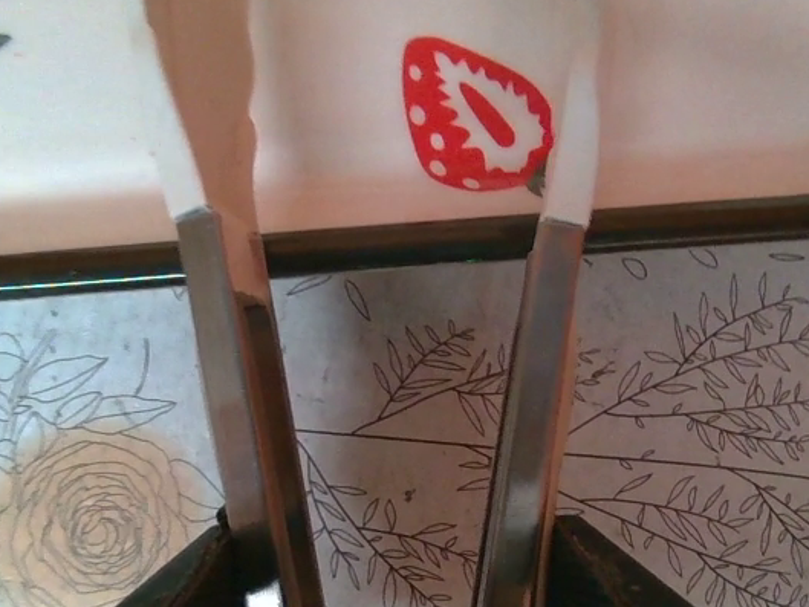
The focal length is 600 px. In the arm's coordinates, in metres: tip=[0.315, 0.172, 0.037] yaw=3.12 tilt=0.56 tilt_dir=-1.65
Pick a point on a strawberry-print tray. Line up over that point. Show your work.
Strawberry-print tray: pixel (736, 80)
Going straight down, the gripper lands at: (390, 516)
Offset right in the picture ≈ 0.077 m
Offset up in the picture ≈ 0.091 m
Picture right, in the arm's axes = (cos(yaw), sin(yaw)) = (cos(3.12), sin(3.12)) = (-1.000, 0.022)
Picture up, in the arm's axes = (-sin(yaw), cos(yaw)) = (-0.022, -1.000)
Move = offset right × picture right + offset up × picture up = 0.077 × (-1.000, 0.022) + 0.091 × (-0.022, -1.000) = (-0.079, -0.089) m
Goal = tip + move = (0.315, 0.172) + (-0.079, -0.089) = (0.236, 0.083) m
Distance to move = √((-0.079)² + (-0.089)²) = 0.119 m
Lined up before the move (within 0.02 m)? 0.119 ≥ 0.02, so no
